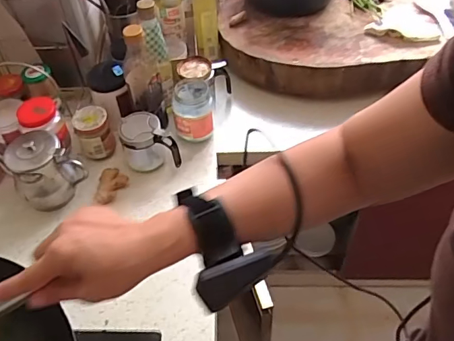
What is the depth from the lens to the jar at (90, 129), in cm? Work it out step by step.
Opposite edges: (85, 106), (102, 159)
Real size across the line of sight ≈ 11.1 cm
Size in the image = √((102 − 85)² + (159 − 106)²) = 56 px
Focal length ≈ 450 px
Depth = focal length × real size ÷ size in the image = 450 × 11.1 ÷ 56 = 89.2 cm
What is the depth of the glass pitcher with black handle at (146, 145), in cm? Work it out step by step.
Opposite edges: (120, 142), (176, 142)
Real size across the line of sight ≈ 10.7 cm
Size in the image = 176 − 120 = 56 px
Depth = focal length × real size ÷ size in the image = 450 × 10.7 ÷ 56 = 86.0 cm
